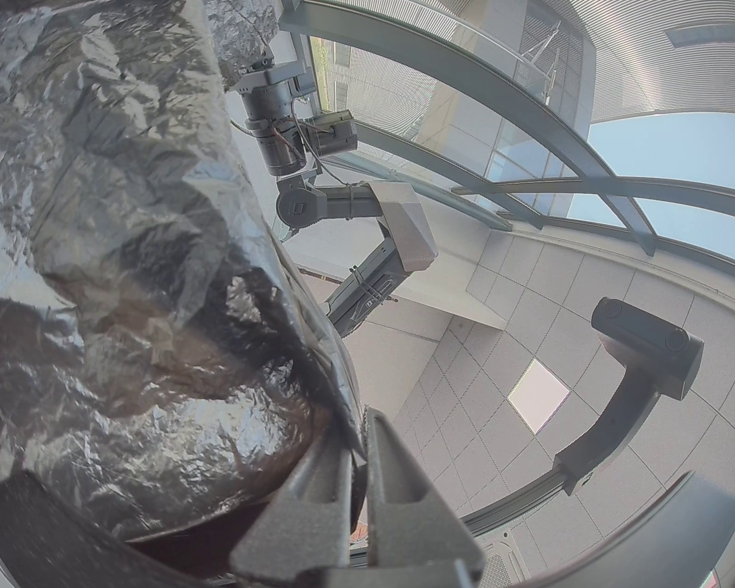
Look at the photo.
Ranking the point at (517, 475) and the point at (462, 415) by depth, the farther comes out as the point at (462, 415).
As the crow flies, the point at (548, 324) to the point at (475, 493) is 242 cm.
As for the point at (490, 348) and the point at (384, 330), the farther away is the point at (384, 330).
